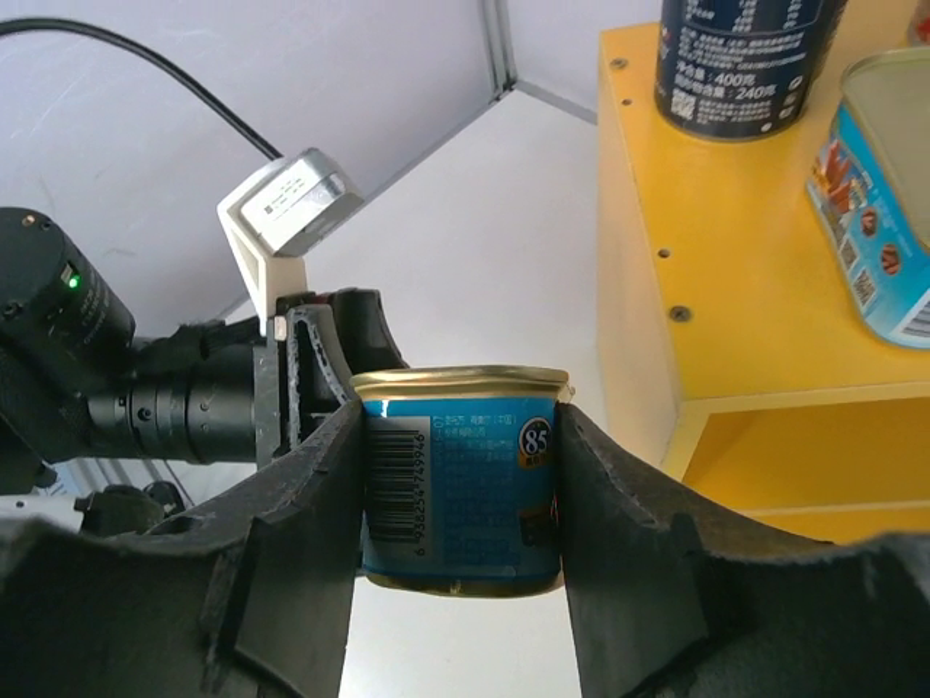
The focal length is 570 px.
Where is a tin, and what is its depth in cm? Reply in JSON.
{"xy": [459, 480], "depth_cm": 12.3}
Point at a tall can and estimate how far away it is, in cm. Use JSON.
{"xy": [741, 61], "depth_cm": 22.9}
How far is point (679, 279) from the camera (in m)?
0.230
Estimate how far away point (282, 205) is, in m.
0.219
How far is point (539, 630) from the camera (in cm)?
48.6
